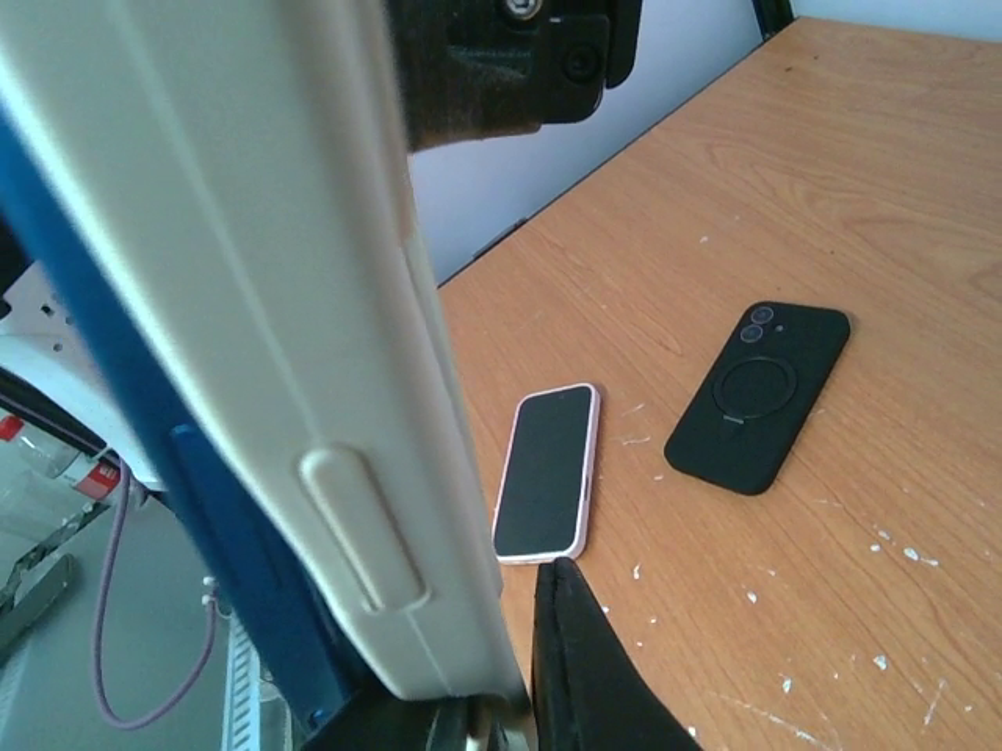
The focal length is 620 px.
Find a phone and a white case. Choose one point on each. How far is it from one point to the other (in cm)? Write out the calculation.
Phone: pixel (731, 438), depth ≈ 40.8 cm
White case: pixel (583, 504), depth ≈ 43.7 cm
Offset across the image ≈ 10.8 cm
Depth offset = 43.7 − 40.8 = 2.9 cm
Distance = √(offset across the image² + depth offset²) = √(10.8² + 2.9²) = 11.2 cm
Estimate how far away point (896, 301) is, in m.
0.416
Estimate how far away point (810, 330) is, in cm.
42.6
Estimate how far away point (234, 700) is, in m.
0.510
